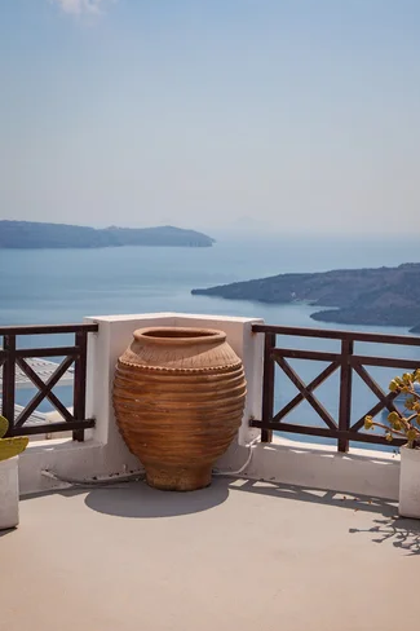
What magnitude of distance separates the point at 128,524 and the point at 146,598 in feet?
3.14

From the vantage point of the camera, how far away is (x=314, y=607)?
3.59 meters

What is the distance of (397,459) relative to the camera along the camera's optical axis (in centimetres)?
520

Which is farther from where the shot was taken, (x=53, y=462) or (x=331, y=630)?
(x=53, y=462)

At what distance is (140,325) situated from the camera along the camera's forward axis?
18.2 ft

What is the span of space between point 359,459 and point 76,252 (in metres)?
10.9

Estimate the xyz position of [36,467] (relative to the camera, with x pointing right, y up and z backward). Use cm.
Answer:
(-94, -82, -515)

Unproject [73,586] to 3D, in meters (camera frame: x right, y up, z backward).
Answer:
(-0.54, -1.07, -3.74)

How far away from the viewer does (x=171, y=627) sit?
132 inches

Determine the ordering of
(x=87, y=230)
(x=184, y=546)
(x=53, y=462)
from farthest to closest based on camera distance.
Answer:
(x=87, y=230)
(x=53, y=462)
(x=184, y=546)

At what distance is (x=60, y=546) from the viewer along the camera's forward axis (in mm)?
4227

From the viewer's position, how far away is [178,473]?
203 inches

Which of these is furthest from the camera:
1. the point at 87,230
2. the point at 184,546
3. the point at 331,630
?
the point at 87,230

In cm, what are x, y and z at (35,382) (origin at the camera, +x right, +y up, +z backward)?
(-93, -36, -507)

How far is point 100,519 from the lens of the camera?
466 centimetres

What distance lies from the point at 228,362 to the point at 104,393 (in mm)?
774

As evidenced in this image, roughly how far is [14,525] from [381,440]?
2.00 m

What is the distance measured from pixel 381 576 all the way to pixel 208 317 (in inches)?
84.4

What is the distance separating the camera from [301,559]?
4137 millimetres

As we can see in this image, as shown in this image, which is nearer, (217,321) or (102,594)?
(102,594)

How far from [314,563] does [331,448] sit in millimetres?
1426

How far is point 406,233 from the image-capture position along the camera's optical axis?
88.9 feet
